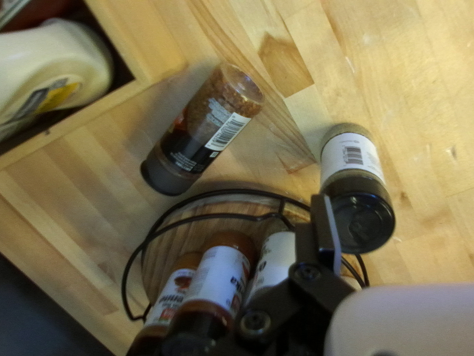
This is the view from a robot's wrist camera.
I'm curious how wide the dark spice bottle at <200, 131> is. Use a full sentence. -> To fit around the dark spice bottle at <200, 131>, the fingers should spread 40 millimeters.
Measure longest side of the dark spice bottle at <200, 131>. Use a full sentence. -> A ruler laid along the dark spice bottle at <200, 131> would read about 116 millimeters.
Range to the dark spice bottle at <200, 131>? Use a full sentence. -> From the viewpoint of this photo, the dark spice bottle at <200, 131> is 249 millimeters away.
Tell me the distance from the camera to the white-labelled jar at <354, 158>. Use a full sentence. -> The z-distance from the camera to the white-labelled jar at <354, 158> is 221 millimeters.
